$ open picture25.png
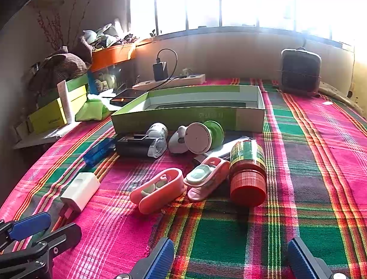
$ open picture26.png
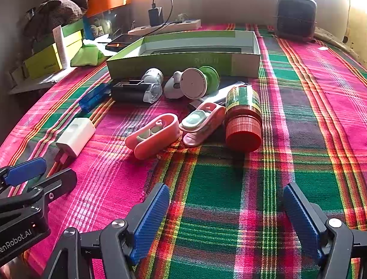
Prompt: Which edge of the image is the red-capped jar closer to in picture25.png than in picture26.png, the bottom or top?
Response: Bottom.

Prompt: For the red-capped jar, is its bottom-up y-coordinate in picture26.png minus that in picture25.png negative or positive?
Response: Positive.

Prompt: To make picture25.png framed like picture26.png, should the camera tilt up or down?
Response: Down.

